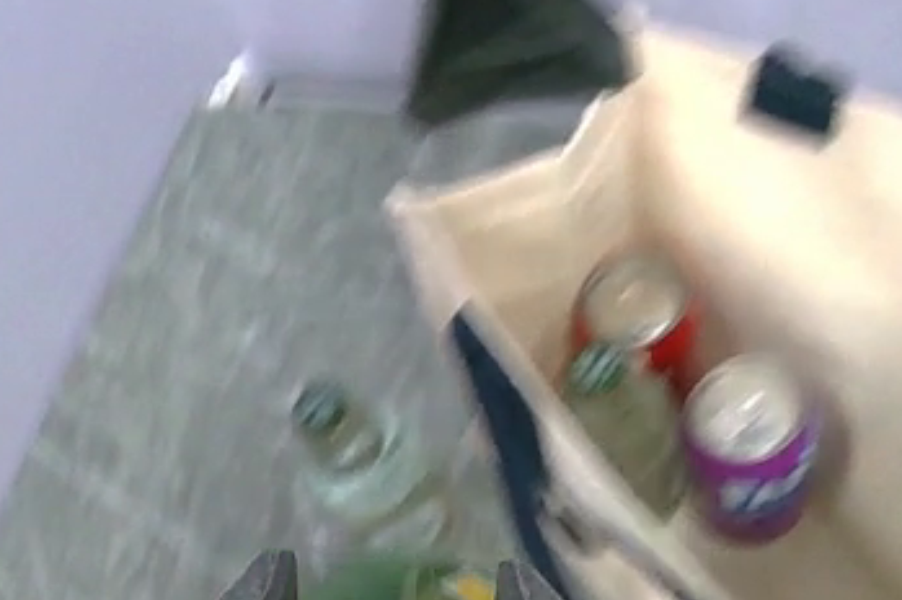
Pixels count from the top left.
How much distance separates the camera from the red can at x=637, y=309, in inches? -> 21.1
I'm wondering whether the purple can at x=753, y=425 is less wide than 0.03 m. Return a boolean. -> false
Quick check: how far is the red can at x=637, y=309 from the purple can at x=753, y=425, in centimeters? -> 9.0
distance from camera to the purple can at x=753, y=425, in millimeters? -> 490
